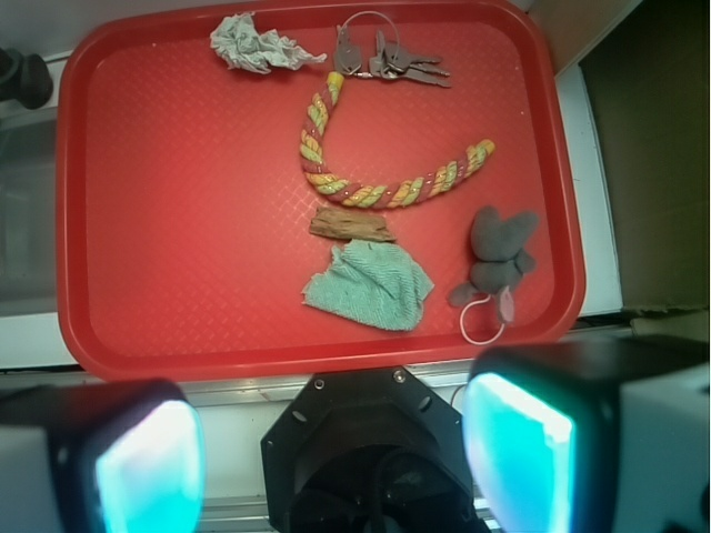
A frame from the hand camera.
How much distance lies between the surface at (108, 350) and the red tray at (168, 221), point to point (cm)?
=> 11.1
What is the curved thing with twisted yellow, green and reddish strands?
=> A piece of rope
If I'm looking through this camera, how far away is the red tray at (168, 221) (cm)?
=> 28.7
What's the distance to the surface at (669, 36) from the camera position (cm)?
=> 22.5
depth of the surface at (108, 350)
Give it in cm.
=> 27.7
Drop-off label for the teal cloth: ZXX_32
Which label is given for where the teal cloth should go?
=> The teal cloth should go to ZXX_32.
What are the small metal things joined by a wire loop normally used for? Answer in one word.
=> Unlocking
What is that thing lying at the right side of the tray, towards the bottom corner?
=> It is a small grey stuffed toy.
